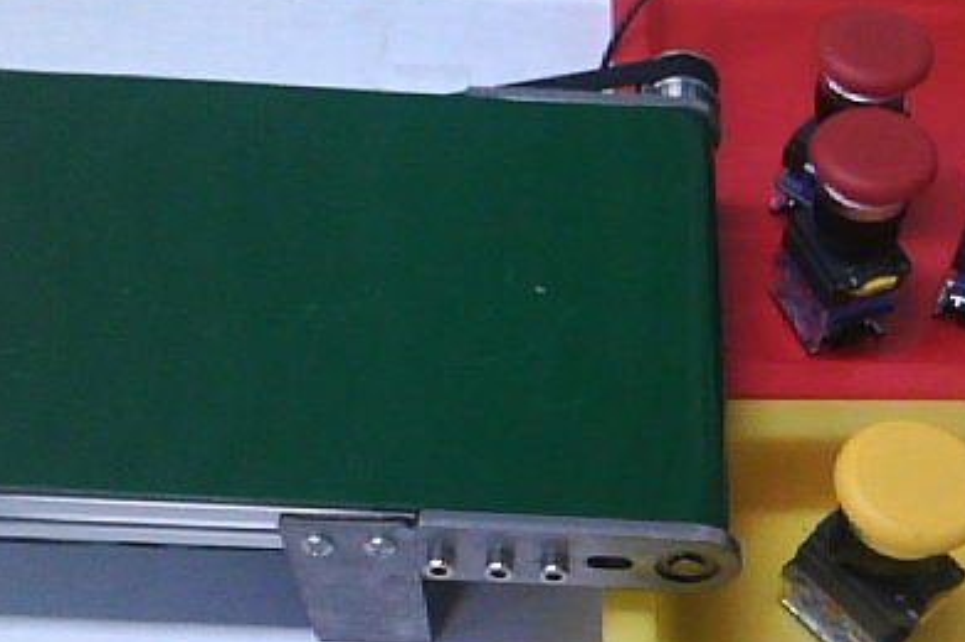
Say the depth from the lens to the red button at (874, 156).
About 35.7 centimeters.

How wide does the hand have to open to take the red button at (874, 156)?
About 3.6 centimeters.

